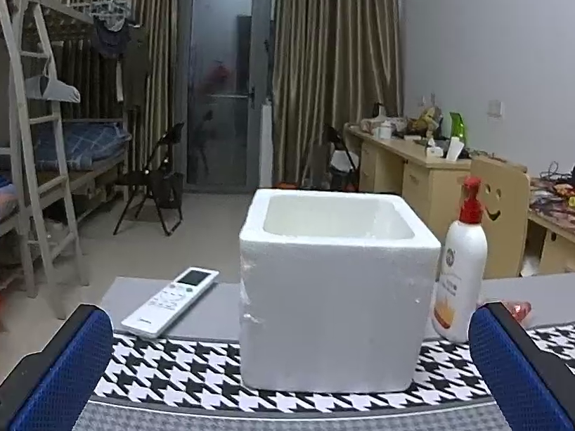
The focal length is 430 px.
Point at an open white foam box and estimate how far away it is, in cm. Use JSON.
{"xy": [333, 290], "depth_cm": 36.4}
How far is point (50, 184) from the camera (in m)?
1.80
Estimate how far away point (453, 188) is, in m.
1.96
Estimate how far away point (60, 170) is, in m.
1.96
